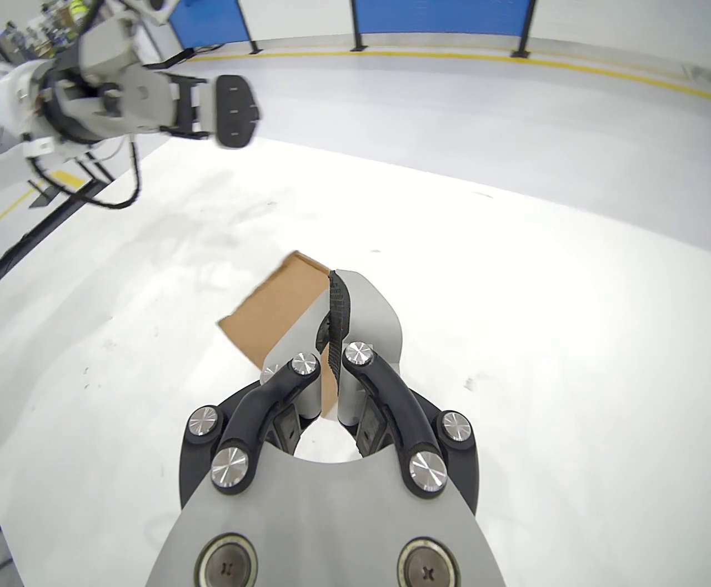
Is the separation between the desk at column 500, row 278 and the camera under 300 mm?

yep

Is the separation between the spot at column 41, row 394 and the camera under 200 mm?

nope

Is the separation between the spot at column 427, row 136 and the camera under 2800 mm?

yep

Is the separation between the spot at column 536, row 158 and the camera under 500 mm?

nope

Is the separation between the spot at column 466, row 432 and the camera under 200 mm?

yep

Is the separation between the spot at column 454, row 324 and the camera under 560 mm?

yep

